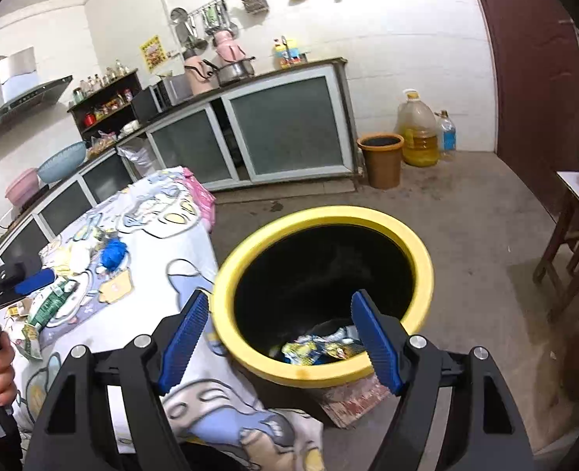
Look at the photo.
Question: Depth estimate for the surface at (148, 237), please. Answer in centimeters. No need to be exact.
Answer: 37 cm

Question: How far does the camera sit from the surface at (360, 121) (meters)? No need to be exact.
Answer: 1.56 m

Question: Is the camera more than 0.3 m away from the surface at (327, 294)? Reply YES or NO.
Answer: YES

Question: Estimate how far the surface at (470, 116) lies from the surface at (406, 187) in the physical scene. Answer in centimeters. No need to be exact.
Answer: 89 cm

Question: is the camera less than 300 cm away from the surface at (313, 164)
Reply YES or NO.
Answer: YES

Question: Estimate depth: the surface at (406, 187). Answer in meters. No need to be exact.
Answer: 1.25 m

